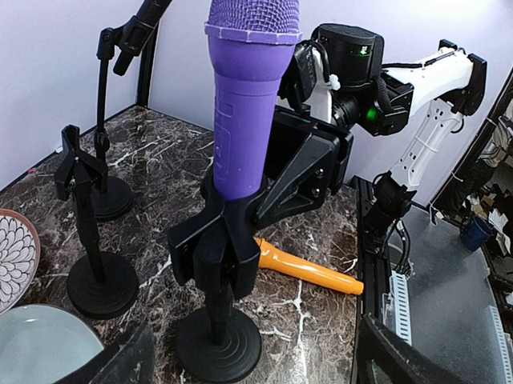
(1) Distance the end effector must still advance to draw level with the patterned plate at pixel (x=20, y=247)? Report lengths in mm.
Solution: About 196 millimetres
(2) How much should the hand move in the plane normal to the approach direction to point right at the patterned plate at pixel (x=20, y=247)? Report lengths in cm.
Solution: 36.6 centimetres left, then 12.3 centimetres down
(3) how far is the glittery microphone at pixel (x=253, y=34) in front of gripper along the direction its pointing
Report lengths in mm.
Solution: About 67 millimetres
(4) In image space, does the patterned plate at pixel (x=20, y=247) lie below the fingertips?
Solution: No
